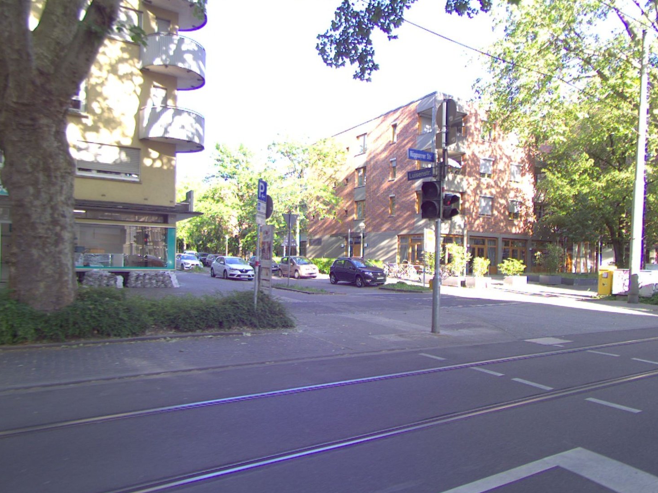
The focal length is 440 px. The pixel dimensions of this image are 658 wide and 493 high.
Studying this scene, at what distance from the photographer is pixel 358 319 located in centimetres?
1031

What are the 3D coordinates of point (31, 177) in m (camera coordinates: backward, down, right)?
(-6.62, -1.04, -4.63)

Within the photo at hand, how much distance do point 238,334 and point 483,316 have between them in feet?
22.5

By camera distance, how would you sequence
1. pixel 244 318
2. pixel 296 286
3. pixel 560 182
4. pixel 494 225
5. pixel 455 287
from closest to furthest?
pixel 244 318 → pixel 296 286 → pixel 455 287 → pixel 560 182 → pixel 494 225

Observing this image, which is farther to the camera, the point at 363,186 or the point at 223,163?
the point at 223,163

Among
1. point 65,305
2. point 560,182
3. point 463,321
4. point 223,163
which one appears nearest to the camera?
point 65,305

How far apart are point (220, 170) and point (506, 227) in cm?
3214

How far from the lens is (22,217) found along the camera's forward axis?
6637 millimetres

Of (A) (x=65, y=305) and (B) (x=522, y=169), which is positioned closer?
(A) (x=65, y=305)

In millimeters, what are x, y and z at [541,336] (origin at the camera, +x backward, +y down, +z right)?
(-9110, 1726, 4216)

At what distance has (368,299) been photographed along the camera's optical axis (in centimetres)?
1539

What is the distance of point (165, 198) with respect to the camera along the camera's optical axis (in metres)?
18.4

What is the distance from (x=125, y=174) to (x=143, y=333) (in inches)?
479

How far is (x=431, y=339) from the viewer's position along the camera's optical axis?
27.2 feet

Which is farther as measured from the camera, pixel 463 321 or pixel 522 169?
pixel 522 169

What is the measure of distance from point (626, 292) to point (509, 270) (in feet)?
27.3

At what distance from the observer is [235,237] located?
59.0m

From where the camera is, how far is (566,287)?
23.4 metres

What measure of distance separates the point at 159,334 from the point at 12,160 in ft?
11.4

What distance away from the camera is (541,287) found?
2317cm

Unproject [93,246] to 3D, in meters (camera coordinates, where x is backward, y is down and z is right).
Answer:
(-19.08, 0.02, -10.48)

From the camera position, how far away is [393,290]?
19.8 m

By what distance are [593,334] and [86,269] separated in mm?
16029
